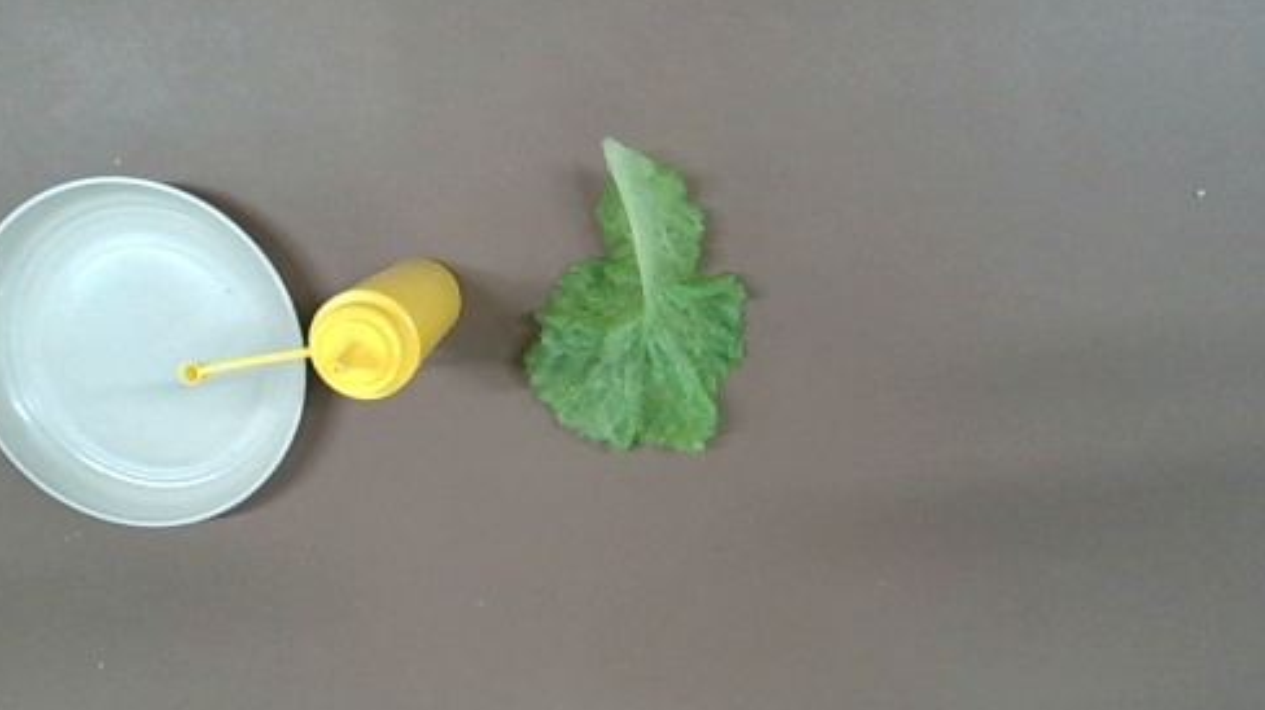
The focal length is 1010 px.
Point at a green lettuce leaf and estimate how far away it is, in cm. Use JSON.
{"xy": [633, 348], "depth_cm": 54.1}
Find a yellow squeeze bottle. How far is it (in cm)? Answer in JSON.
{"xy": [374, 332], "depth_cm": 41.3}
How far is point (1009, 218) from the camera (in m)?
0.529
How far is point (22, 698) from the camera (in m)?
0.641
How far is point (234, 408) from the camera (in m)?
0.578
